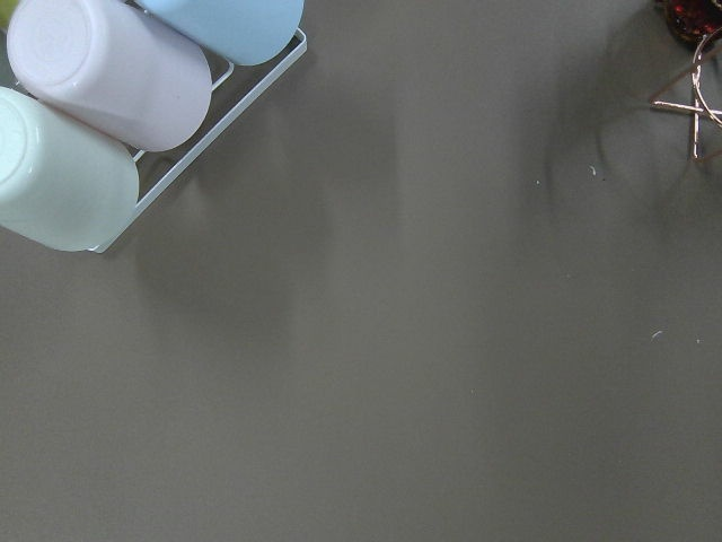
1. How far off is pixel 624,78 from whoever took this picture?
Roughly 42.6 centimeters from the viewpoint.
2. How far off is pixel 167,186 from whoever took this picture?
Roughly 39.9 centimeters from the viewpoint.
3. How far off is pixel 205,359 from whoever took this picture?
Roughly 38.9 centimeters from the viewpoint.
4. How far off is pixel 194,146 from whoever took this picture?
Roughly 39.3 centimeters from the viewpoint.
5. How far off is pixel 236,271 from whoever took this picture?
Roughly 39.6 centimeters from the viewpoint.
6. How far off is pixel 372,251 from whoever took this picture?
Roughly 40.3 centimeters from the viewpoint.
